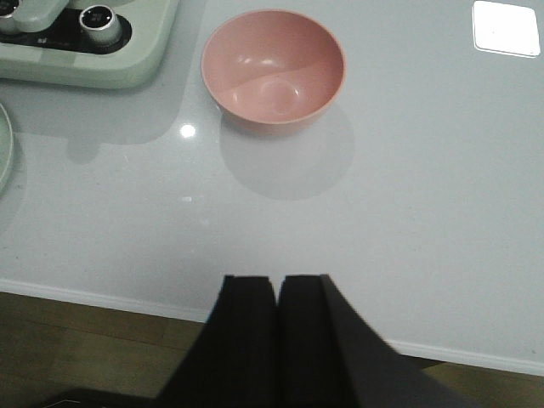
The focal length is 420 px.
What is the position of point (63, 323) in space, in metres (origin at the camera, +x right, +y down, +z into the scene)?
(-0.525, 0.329, 1.076)

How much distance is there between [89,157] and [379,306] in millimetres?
303

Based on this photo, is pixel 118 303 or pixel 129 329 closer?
pixel 118 303

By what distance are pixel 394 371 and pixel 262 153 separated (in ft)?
1.164

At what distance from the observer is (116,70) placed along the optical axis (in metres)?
0.379

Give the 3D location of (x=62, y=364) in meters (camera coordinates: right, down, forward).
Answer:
(-0.508, 0.417, 1.038)

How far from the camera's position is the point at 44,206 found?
1.264ft

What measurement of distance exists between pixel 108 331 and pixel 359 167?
0.907 meters

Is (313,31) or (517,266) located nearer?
(517,266)

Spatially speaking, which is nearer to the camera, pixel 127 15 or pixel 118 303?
pixel 118 303

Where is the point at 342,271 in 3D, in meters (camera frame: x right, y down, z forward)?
(0.065, 0.069, 0.372)

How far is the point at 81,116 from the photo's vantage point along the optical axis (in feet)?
1.396

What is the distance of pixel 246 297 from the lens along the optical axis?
9.8cm

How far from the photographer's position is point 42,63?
37.8 centimetres

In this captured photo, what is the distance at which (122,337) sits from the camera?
106.7 cm

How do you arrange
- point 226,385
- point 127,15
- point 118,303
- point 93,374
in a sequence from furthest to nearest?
point 93,374 → point 127,15 → point 118,303 → point 226,385

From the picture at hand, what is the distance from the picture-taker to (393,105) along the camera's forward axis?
44.6cm

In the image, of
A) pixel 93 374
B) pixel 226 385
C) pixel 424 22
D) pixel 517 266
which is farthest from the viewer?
pixel 93 374

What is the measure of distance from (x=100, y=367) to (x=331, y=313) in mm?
1115

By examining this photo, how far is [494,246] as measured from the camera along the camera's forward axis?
1.266 ft

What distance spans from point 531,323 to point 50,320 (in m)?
1.082

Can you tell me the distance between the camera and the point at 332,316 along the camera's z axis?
0.089 m

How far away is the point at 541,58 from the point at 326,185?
11.92 inches
